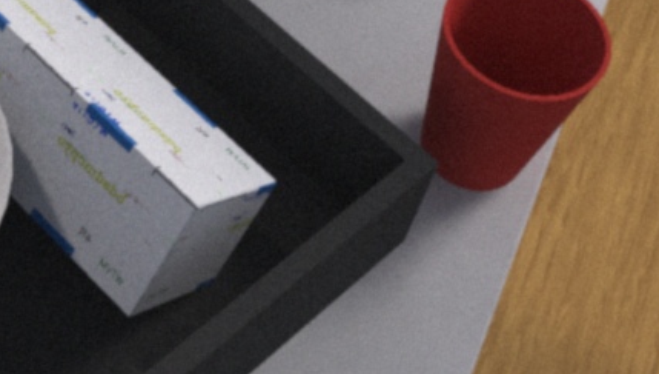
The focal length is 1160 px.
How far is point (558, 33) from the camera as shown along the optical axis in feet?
2.055

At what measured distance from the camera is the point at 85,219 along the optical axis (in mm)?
536

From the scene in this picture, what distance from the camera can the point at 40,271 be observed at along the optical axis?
577mm

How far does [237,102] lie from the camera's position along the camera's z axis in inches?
25.48

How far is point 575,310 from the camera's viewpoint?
1.557 m

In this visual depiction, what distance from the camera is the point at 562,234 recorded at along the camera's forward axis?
5.316 ft

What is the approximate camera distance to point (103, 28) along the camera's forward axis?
59.1cm
